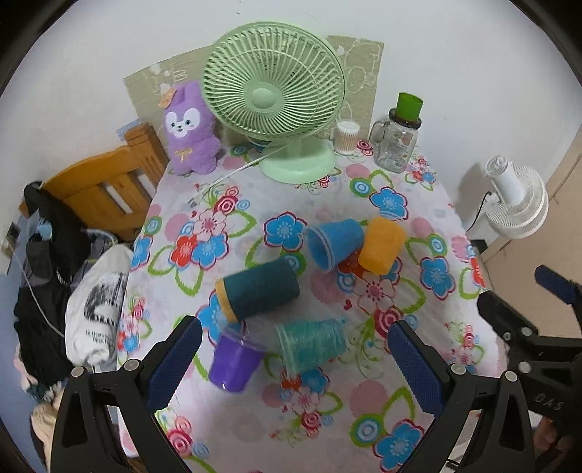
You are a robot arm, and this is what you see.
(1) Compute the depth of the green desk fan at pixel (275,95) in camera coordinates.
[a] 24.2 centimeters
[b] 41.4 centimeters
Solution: a
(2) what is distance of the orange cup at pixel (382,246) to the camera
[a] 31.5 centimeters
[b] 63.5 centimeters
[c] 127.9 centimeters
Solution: a
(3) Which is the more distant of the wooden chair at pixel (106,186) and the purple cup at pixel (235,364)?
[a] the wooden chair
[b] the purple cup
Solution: a
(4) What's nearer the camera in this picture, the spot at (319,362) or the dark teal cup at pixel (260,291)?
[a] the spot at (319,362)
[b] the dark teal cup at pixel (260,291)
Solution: a
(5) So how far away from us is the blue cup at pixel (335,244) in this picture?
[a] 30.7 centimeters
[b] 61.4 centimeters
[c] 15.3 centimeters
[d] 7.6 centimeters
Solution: a
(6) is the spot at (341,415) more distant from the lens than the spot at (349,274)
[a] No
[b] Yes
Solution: a
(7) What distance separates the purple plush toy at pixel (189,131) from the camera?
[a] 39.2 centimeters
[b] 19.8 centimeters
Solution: a
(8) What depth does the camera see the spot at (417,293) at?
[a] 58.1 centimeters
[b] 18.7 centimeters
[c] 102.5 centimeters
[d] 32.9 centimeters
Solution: d
